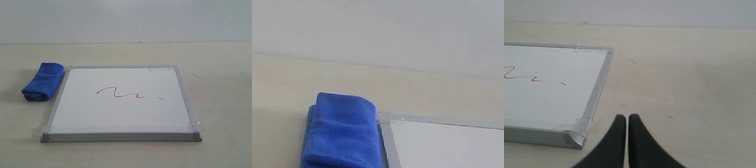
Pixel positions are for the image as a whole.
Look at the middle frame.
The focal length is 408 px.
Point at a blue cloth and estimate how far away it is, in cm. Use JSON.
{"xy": [340, 155], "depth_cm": 39.5}
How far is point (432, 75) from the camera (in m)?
0.688
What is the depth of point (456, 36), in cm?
65.0
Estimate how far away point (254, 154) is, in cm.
44.2
